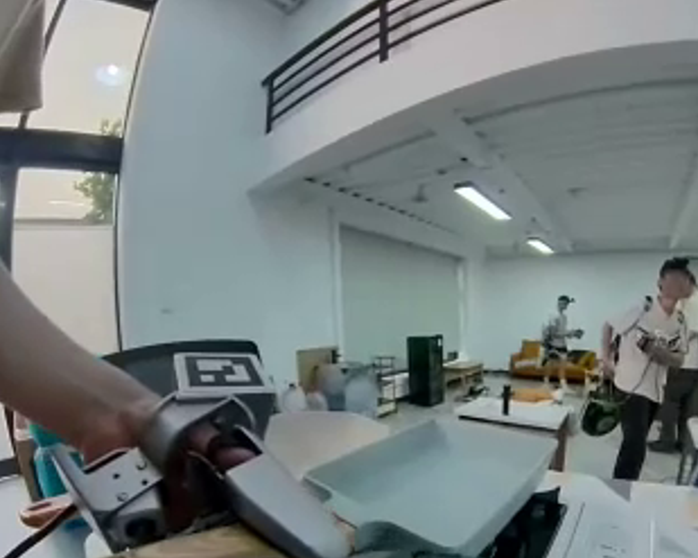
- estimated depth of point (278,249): 375 cm.
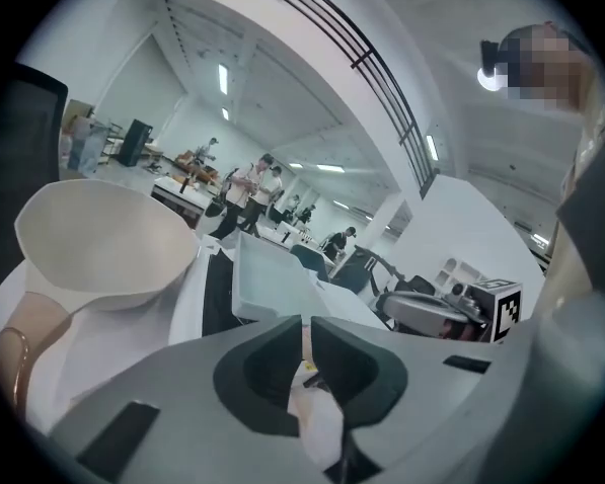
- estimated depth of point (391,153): 201 cm.
